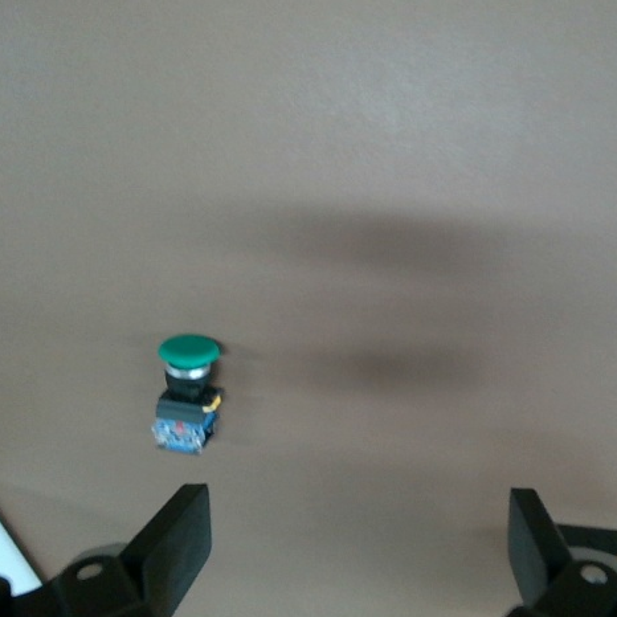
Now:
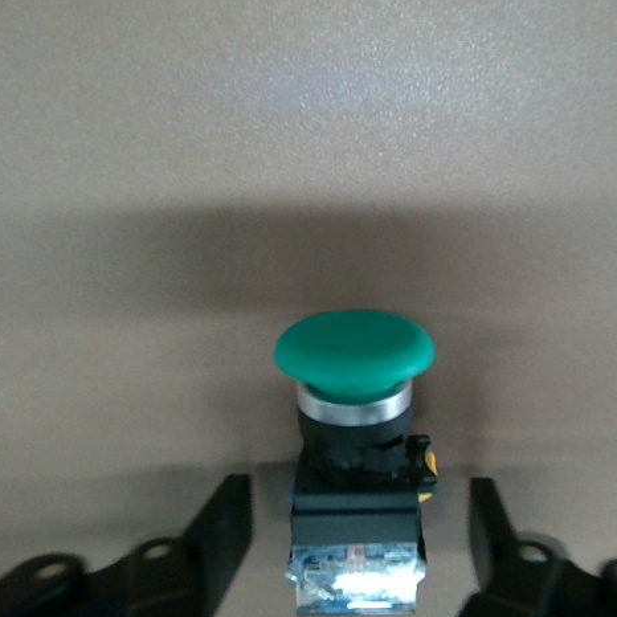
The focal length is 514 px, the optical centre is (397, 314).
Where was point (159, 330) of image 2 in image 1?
[122, 329]
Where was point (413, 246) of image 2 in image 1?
[222, 315]
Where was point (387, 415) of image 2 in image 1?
[194, 376]
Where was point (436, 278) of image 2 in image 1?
[230, 328]
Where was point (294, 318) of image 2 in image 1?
[175, 334]
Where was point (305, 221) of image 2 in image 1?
[182, 299]
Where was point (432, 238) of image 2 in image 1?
[229, 313]
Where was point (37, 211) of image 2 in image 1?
[83, 278]
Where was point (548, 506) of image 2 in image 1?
[274, 429]
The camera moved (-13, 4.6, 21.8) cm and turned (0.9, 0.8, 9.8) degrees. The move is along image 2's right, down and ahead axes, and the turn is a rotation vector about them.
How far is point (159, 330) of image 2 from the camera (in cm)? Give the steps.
Same point in image 1: (122, 329)
Lens distortion: small
With the camera's turn undone = (122, 329) rotated by (-0.9, -0.8, -9.8) degrees = (120, 385)
Disparity in y = 385 - 330 = 55 px
Pixels from centre = 385 - 314 = 71 px
Depth = (focal length * move down - pixels from centre * move ahead) / disparity = (514 * 4.6 - 71 * 21.8) / 55 = (2364.4 - 1547.8) / 55 = 816.6 / 55 = 14.8 cm
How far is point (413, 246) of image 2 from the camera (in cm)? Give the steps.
Same point in image 1: (222, 315)
Lens distortion: small
With the camera's turn undone = (222, 315) rotated by (-0.9, -0.8, -9.8) degrees = (217, 354)
Disparity in x = 217 - 413 = -196 px
Pixels from centre = 217 - 397 = -180 px
Depth = (focal length * move right - pixels from centre * move ahead) / disparity = (514 * (-13) - (-180) * 21.8) / (-196) = (-6682 - (-3924)) / (-196) = -2758 / (-196) = 14.1 cm
